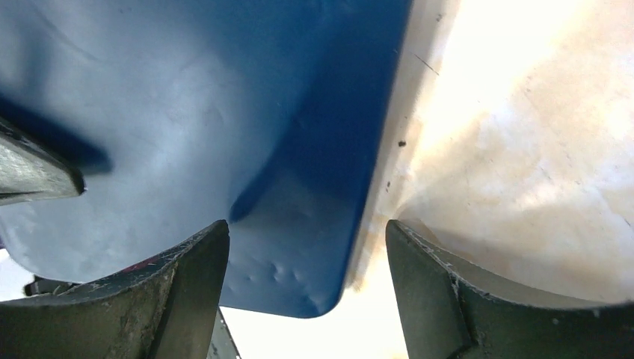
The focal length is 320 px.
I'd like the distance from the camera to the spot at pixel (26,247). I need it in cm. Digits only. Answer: 16.5
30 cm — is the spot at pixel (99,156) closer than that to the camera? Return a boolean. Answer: True
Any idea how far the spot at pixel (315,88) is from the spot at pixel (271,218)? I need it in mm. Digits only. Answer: 61
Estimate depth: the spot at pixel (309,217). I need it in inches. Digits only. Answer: 5.8
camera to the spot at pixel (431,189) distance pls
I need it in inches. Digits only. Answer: 5.1
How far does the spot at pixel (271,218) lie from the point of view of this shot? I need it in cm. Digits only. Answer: 14.7
